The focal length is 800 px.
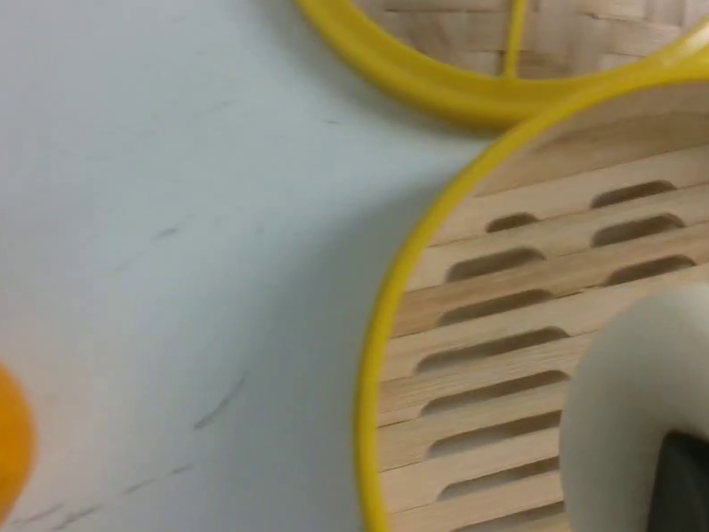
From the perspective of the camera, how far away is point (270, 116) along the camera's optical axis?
0.322 metres

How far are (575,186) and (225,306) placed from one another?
0.136 metres

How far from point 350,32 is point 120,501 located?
193mm

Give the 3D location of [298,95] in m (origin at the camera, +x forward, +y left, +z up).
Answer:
(0.323, 0.022, 0.067)

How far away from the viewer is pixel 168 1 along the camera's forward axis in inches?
13.13

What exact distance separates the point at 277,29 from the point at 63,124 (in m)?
0.091

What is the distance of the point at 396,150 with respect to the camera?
317 millimetres

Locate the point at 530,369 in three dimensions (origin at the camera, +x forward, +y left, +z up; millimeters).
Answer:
(265, -59, -35)

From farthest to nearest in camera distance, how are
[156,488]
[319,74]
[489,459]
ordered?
1. [319,74]
2. [156,488]
3. [489,459]

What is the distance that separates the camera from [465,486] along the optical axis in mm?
259

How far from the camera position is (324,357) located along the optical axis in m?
0.302

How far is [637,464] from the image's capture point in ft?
0.388

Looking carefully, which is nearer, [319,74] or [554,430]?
[554,430]

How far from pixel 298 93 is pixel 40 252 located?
0.379 feet

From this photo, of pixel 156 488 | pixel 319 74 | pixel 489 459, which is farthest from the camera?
pixel 319 74

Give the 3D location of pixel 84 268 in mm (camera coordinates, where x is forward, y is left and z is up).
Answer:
(312, 101, -1)

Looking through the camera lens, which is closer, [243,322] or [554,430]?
[554,430]

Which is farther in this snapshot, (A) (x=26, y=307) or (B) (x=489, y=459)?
(A) (x=26, y=307)

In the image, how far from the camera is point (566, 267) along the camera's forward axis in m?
0.275

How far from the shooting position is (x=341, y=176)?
316mm

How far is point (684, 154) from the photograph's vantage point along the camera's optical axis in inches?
10.77

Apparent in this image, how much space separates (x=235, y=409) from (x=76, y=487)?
2.44 inches

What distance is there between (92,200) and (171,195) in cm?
3.0
